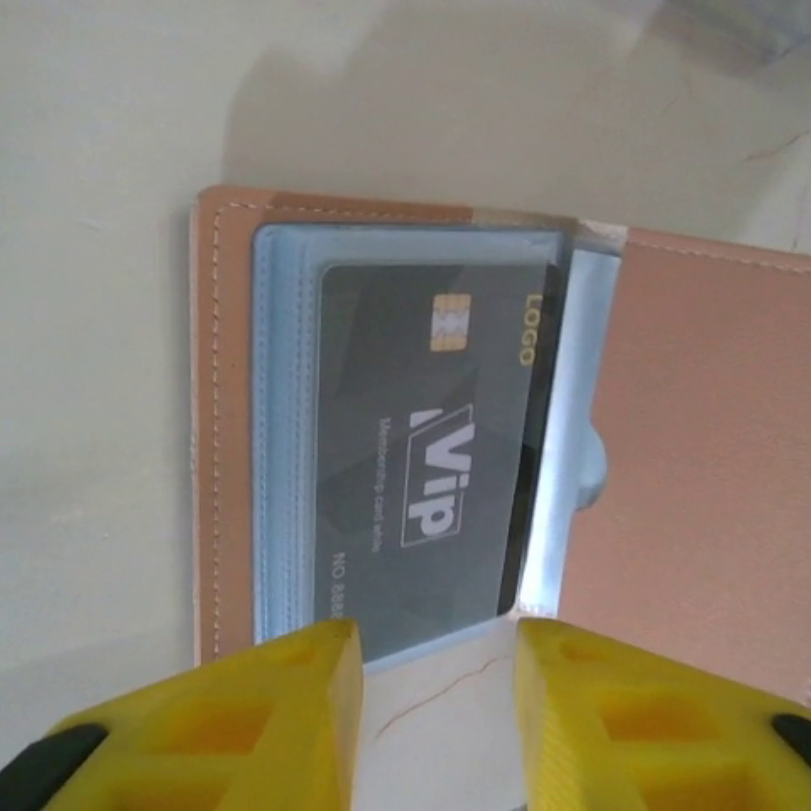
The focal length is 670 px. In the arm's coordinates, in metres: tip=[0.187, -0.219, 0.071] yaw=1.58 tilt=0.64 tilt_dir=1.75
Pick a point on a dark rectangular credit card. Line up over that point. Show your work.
Dark rectangular credit card: pixel (426, 457)
Spot straight below the gripper: (307, 533)
Error right in the picture: about 0.026 m
Error up in the picture: about 0.010 m
Picture right, in the arm's axes = (cos(yaw), sin(yaw)) = (cos(1.58), sin(1.58)) = (-0.009, 1.000)
Picture up, in the arm's axes = (-sin(yaw), cos(yaw)) = (-1.000, -0.009)
Move = error right * picture right + error up * picture up = 0.026 * (-0.009, 1.000) + 0.010 * (-1.000, -0.009) = (-0.010, 0.026) m
Goal = tip + move = (0.187, -0.219) + (-0.010, 0.026) = (0.177, -0.193) m
Distance to move = sqrt((-0.010)^2 + 0.026^2) = 0.028 m
Already lined up (within 0.02 m)? 0.028 >= 0.02, so no
